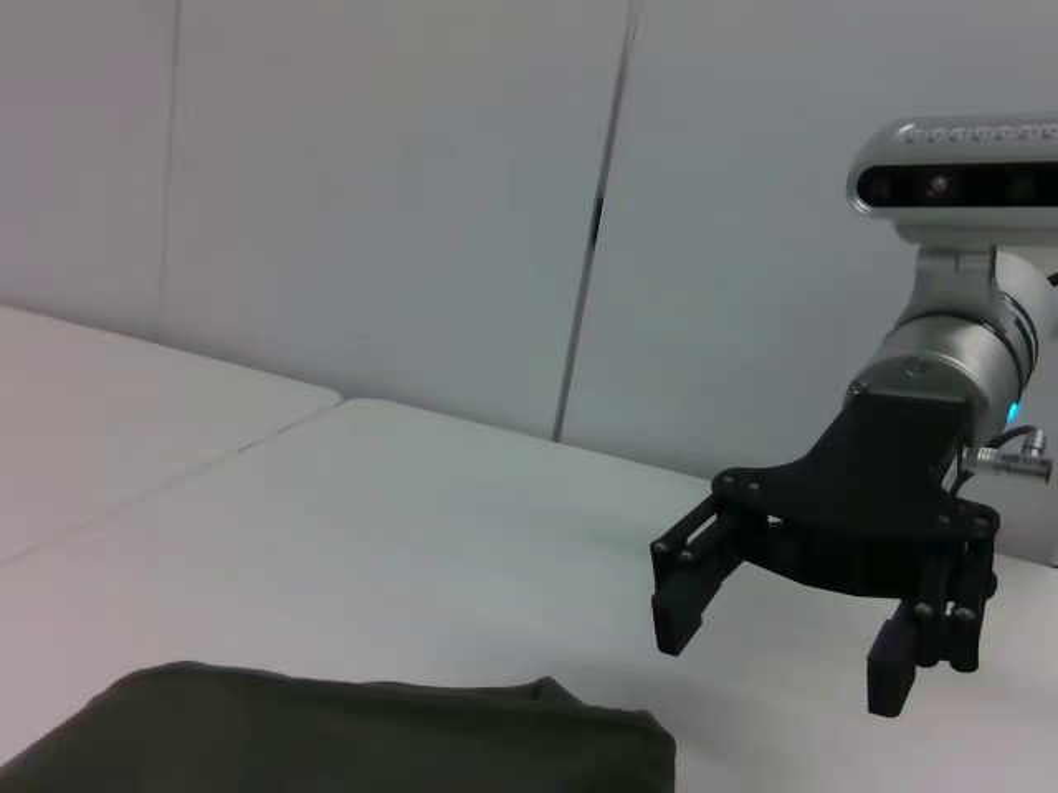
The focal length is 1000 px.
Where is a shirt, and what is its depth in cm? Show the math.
Position in the image: (329, 734)
Edge pixels: (57, 726), (662, 726)
Span in pixels = 662 - 57 = 605 px
Actual span ~ 23.4 cm
Depth = focal length * actual span / span in pixels = 1000 * 23.4 / 605 = 38.7 cm
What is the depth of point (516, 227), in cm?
75.9
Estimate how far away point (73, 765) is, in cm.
35.8
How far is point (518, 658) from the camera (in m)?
0.474
